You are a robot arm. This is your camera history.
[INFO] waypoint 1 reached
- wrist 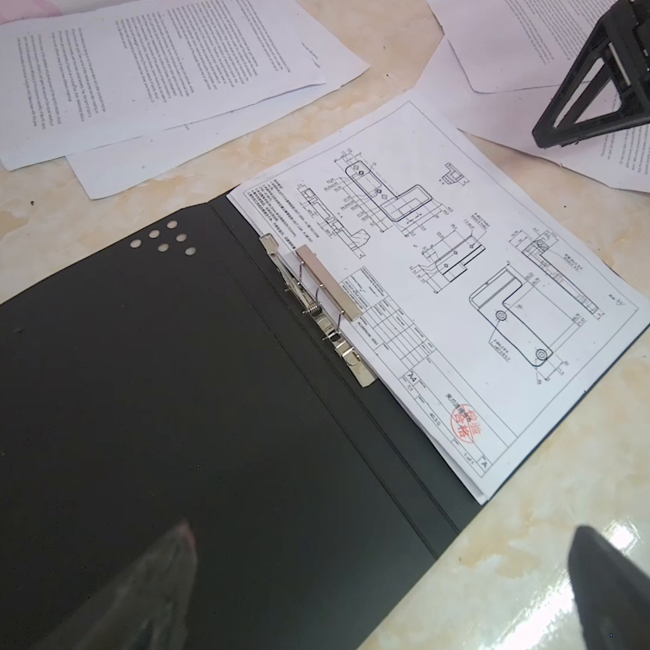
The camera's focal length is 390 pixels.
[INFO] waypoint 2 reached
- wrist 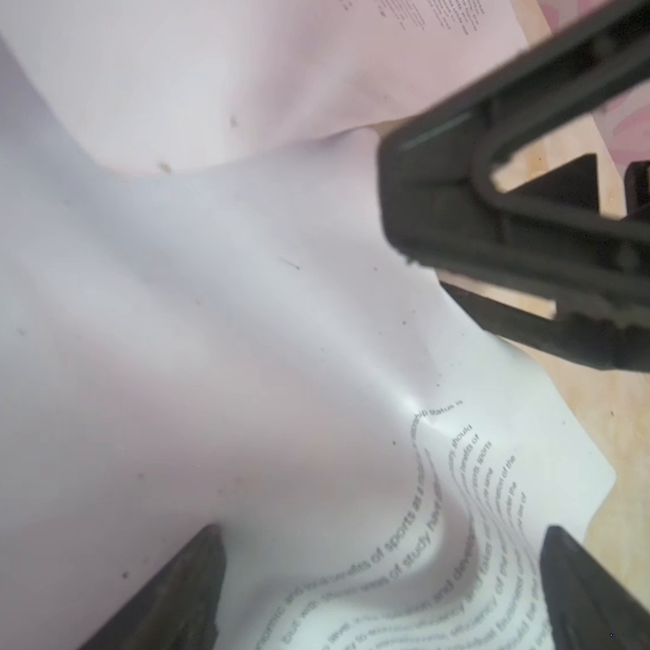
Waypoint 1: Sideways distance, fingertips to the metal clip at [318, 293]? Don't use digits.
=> Left: four centimetres
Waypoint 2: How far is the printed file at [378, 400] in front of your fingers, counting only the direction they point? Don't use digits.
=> Five centimetres
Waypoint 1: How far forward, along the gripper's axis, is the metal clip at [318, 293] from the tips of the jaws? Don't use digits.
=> Twenty centimetres
